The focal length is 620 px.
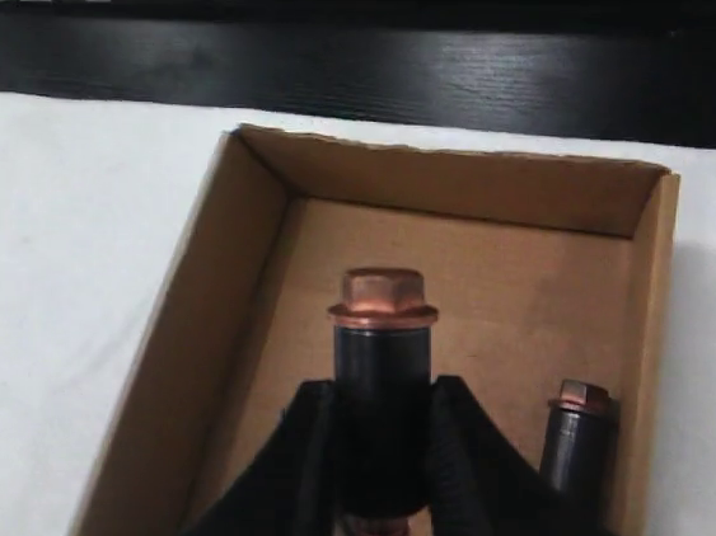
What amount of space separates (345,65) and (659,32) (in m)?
0.155

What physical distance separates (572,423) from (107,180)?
256 mm

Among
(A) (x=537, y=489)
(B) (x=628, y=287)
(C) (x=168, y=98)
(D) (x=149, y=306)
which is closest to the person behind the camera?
(A) (x=537, y=489)

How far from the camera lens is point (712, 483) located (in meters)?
0.200

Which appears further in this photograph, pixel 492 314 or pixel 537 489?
pixel 492 314

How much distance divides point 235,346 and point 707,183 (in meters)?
0.205

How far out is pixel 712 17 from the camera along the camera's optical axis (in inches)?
10.75

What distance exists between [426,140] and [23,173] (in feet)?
0.734

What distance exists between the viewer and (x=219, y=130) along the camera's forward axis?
32.9cm

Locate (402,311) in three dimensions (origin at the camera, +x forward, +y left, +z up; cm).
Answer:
(10.5, -0.8, -0.7)

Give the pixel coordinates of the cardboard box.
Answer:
[478,187]

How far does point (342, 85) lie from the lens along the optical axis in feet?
1.080

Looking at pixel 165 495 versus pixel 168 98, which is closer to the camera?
pixel 165 495

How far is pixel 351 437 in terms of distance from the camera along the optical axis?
10.5cm

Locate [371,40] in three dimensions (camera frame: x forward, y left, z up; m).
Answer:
(0.333, -0.008, 0.123)

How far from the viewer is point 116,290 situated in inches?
11.78

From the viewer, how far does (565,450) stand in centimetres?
21.1

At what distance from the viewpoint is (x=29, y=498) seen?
0.266 metres
